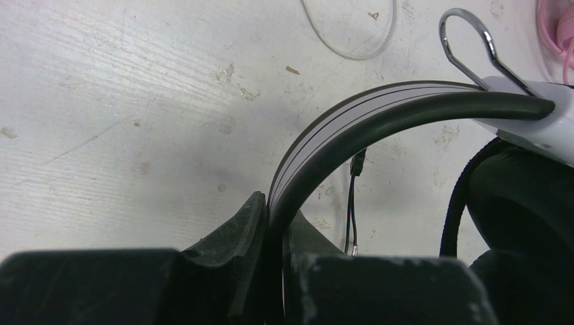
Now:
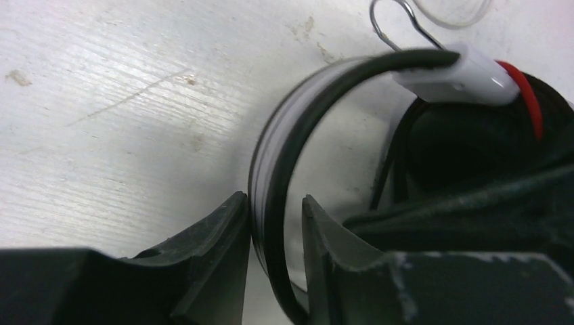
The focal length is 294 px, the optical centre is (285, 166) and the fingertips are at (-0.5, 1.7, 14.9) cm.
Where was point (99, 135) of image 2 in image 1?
[69, 168]
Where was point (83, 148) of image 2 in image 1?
[59, 178]
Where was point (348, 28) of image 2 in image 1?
[264, 71]
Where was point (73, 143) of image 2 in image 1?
[51, 175]
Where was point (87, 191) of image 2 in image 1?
[65, 207]
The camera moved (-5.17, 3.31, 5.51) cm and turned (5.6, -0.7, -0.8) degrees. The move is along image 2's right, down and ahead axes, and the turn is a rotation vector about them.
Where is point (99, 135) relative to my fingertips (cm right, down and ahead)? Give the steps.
Same point in image 1: (69, 168)
Lens distortion: small
Without the rotation = (69, 168) rotated by (-5.6, 0.7, 0.8) degrees = (73, 194)
Shift in y = 194 - 135 = 59 px
Pixels from centre = 194 - 166 = 28 px
Depth = (focal length · move down - pixels from centre · move ahead) / shift = (294 · 3.31 - 28 · 5.51) / 59 = (973.14 - 154.28) / 59 = 818.86 / 59 = 13.9 cm
Right of the camera = (x - centre x) · depth / focal length = (99 - 285) · 13.9 / 294 = -8.8 cm
Down from the camera = (y - centre y) · depth / focal length = (135 - 166) · 13.9 / 294 = -1.5 cm
From the fingertips = (right, down, depth) - fingertips = (-8.8, -1.5, 13.9) - (-0.5, 1.7, 14.9) = (-8.3, -3.2, -1.0) cm
Would the fingertips close on that exact spot? no
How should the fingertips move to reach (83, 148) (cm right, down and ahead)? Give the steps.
Same point in image 1: (59, 178)
Lens distortion: small
Without the rotation = (59, 178) rotated by (-5.6, 0.7, 0.8) degrees = (62, 204)
Shift in y = 204 - 148 = 56 px
Pixels from centre = 204 - 166 = 38 px
Depth = (focal length · move down - pixels from centre · move ahead) / shift = (294 · 3.31 - 38 · 5.51) / 56 = (973.14 - 209.38) / 56 = 763.76 / 56 = 13.6 cm
Right of the camera ≈ -9.5 cm
Down from the camera ≈ -0.8 cm
From the fingertips = (right, down, depth) - fingertips = (-9.5, -0.8, 13.6) - (-0.5, 1.7, 14.9) = (-9.0, -2.5, -1.3) cm
Would the fingertips close on that exact spot? no
